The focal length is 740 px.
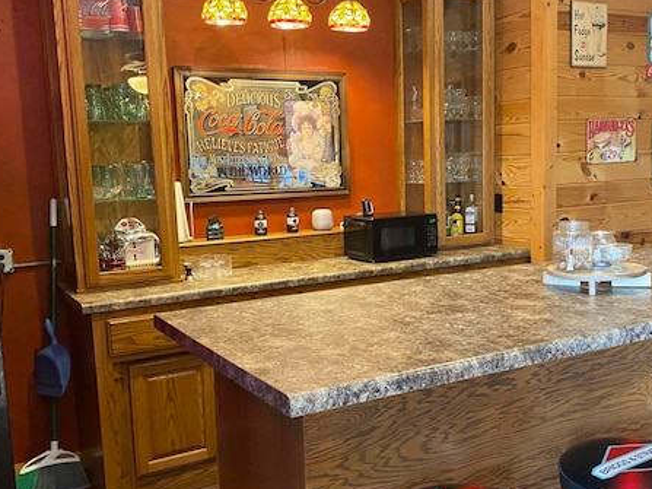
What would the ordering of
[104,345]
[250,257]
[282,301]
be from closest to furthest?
[282,301] → [104,345] → [250,257]

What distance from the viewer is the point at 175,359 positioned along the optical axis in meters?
3.20

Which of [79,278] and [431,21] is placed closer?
[79,278]

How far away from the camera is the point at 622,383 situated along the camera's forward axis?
2.03 m

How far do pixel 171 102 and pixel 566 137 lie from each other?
2.06 m

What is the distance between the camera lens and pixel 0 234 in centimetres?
337

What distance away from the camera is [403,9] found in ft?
13.3

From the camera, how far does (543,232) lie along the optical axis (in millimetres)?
3841

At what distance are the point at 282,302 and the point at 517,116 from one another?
2.32m

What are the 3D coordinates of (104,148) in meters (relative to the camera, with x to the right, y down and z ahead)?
(-0.95, -0.41, 3.25)

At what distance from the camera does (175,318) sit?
1.99m

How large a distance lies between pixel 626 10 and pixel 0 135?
3.28 metres

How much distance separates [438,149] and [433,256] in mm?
584

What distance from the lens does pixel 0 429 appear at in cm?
277

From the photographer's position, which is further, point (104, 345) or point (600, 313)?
point (104, 345)

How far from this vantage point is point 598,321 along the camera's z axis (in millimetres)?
1736

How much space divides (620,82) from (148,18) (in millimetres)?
2568

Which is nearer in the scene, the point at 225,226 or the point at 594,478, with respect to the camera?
the point at 594,478

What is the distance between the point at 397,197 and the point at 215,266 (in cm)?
124

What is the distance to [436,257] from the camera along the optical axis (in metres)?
3.78

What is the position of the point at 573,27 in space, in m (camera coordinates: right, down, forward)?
(1.32, -1.15, 3.85)

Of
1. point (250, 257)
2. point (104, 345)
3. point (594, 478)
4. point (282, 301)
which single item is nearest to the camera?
point (594, 478)

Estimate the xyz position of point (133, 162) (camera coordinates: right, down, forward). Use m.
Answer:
(-0.84, -0.36, 3.31)
